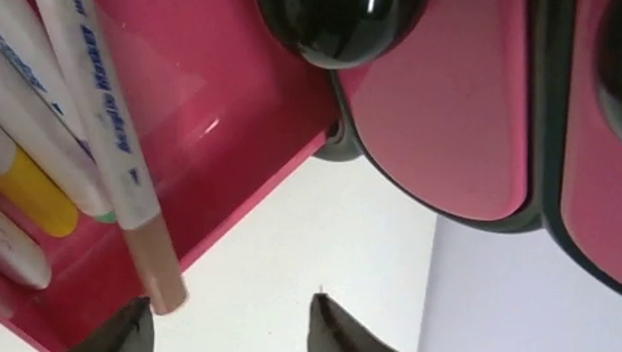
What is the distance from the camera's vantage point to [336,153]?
199mm

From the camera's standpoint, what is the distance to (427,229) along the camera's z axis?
0.406 m

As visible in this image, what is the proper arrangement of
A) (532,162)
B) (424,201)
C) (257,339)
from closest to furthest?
(532,162), (424,201), (257,339)

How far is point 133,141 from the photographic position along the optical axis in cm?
15.0

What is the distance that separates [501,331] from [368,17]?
0.380 m

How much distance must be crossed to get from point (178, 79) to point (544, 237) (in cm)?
27.1

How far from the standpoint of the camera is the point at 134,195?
151mm

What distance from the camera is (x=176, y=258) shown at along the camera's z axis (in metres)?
0.169

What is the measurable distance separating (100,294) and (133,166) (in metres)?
0.050

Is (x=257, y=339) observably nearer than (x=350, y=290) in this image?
Yes

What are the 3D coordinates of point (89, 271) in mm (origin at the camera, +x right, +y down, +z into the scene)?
(-73, 31, 179)

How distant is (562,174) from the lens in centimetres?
13.2

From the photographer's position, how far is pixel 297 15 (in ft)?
0.323

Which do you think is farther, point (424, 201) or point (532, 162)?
point (424, 201)

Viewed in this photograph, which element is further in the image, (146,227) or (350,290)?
(350,290)

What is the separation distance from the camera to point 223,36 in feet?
0.613

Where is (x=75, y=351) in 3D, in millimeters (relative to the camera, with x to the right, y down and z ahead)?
(-42, 31, 95)

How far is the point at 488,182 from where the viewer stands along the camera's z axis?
0.148 meters

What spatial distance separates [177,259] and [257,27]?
8.1cm

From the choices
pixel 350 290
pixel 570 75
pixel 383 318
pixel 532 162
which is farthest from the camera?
pixel 383 318

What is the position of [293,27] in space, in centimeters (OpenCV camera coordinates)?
(-0.3, -2.5, 10.0)

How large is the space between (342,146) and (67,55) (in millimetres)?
93

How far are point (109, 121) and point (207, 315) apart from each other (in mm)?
144
